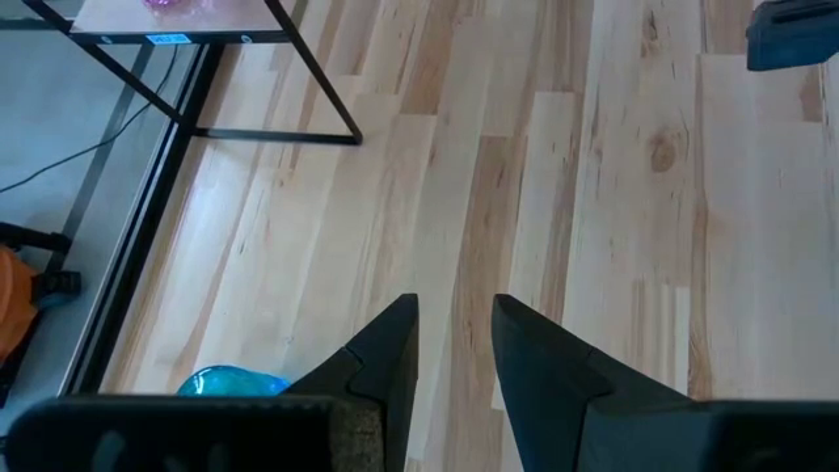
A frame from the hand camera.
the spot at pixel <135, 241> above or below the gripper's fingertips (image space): above
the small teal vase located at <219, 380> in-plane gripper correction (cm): left 15.1; down 13.6
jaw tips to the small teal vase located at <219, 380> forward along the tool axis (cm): 14.3
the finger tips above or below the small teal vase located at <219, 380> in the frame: above
